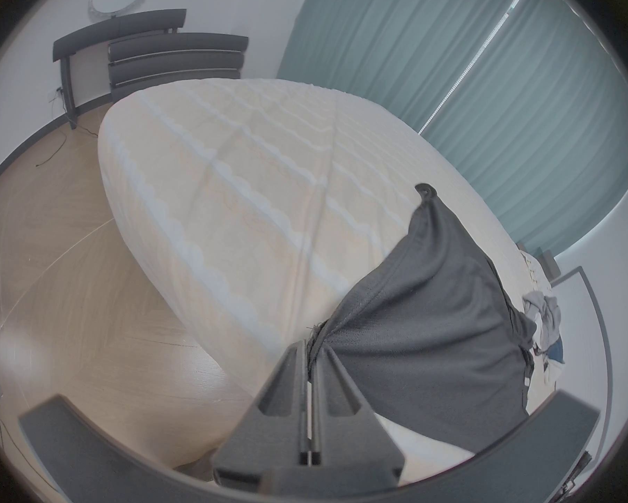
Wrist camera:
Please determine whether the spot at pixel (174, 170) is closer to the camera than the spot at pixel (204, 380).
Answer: Yes
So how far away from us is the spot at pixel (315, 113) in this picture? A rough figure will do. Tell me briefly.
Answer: About 34 cm.
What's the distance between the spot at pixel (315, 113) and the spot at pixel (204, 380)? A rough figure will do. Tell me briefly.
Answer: Straight line: 70 cm.
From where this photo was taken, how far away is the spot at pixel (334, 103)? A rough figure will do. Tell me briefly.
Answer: 47 cm or so.
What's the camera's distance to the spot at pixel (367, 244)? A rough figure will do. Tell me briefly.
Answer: 19 cm from the camera.
